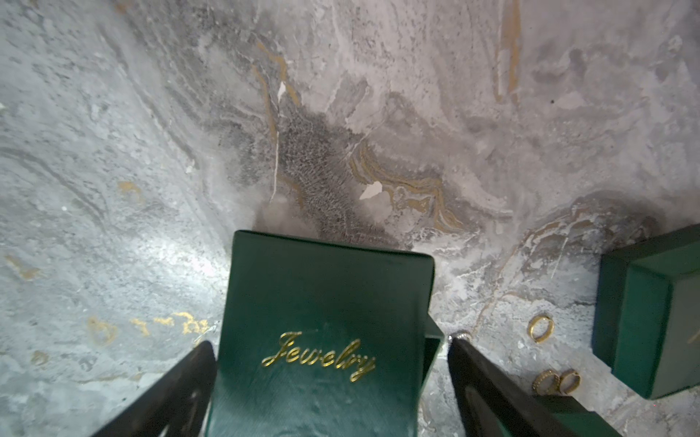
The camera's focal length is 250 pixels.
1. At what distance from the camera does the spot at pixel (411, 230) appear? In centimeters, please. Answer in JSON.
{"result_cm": 14.0}
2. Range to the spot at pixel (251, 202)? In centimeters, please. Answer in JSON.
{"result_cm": 12.2}
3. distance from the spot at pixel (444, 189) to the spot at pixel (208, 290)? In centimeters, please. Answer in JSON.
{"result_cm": 13.8}
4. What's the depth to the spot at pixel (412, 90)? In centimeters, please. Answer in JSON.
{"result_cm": 12.0}
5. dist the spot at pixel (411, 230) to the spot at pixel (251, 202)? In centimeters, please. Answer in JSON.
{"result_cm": 8.8}
